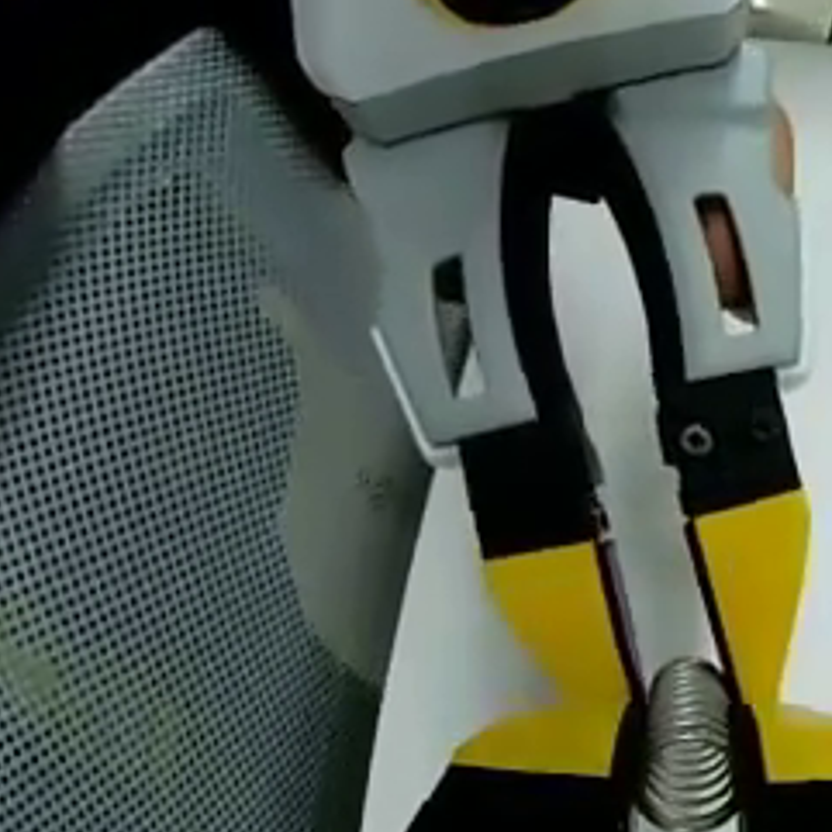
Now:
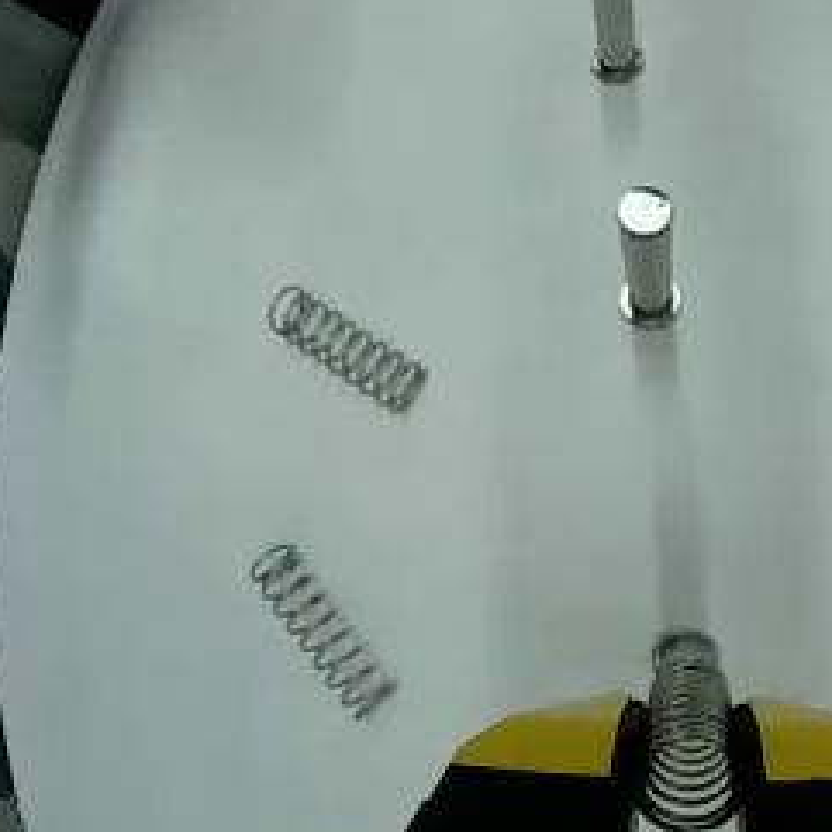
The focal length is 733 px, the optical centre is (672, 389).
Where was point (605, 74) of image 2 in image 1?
out of view
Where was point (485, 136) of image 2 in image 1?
out of view
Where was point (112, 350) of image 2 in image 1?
hidden
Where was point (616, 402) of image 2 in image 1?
out of view
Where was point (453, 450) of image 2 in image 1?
out of view
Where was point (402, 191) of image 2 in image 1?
out of view
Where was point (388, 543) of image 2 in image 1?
out of view
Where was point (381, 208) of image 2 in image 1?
out of view
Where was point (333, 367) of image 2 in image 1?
out of view
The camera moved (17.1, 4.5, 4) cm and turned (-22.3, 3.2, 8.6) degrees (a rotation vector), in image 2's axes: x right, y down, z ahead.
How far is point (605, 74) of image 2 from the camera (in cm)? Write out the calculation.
Match in image 1: out of view, so can't triangulate
Depth by eye ≈ 22.5 cm
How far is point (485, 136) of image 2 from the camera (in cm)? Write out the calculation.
Match in image 1: out of view, so can't triangulate
Depth by eye ≈ 22.0 cm
